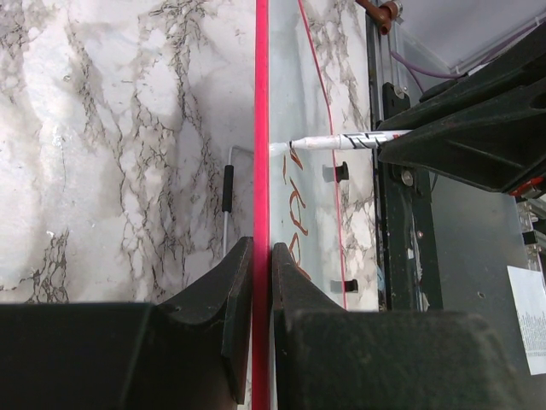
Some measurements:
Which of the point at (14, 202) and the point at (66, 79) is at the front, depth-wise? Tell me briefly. Going with the point at (14, 202).
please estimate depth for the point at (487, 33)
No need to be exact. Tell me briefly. Somewhere near 29 inches.
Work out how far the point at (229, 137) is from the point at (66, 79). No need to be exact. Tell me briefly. Somewhere around 6 inches.
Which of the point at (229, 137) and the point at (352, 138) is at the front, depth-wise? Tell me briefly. Closer: the point at (352, 138)
